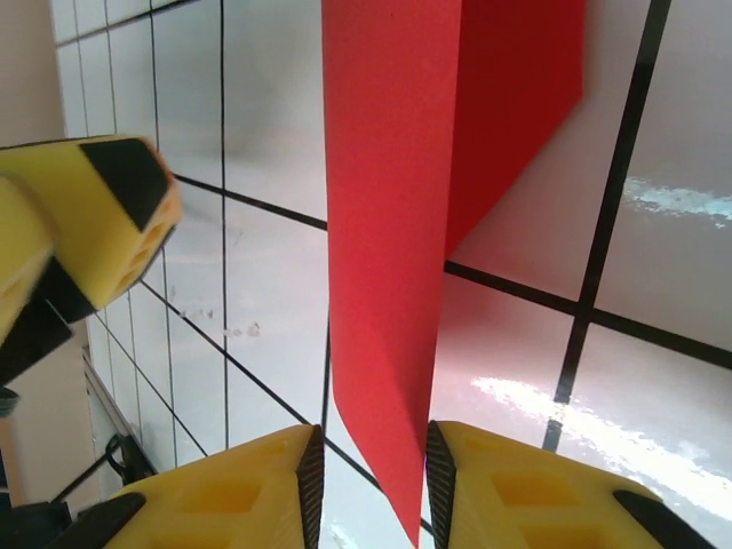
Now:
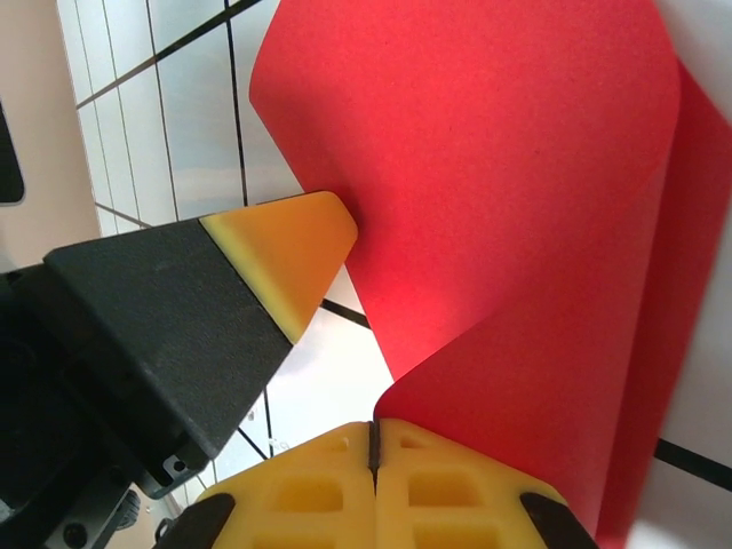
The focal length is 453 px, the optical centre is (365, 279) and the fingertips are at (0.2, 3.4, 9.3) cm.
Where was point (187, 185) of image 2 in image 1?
[170, 132]
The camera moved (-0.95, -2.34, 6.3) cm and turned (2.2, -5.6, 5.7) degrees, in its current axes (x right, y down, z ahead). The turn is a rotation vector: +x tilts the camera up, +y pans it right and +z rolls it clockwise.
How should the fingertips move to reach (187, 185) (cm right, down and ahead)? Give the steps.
In image 1: (170, 132)
Lens distortion: small
With the camera's turn undone = (170, 132) rotated by (-2.2, 5.6, -5.7) degrees = (210, 173)
Parallax in x = 210 - 187 = 23 px
Pixels from centre = 210 - 365 = -155 px
Depth = (focal length · move right - pixels from centre · move ahead) / parallax = (453 · (-0.95) - (-155) · 6.3) / 23 = (-430.35 - (-976.5)) / 23 = 546.15 / 23 = 23.7 cm
Right of the camera = (x - centre x) · depth / focal length = (187 - 365) · 23.7 / 453 = -9.3 cm
Down from the camera = (y - centre y) · depth / focal length = (185 - 279) · 23.7 / 453 = -4.9 cm
From the fingertips = (right, down, depth) - fingertips = (-9.3, -4.9, 23.7) - (0.2, 3.4, 9.3) = (-9.5, -8.3, 14.4) cm
Between the fingers? no
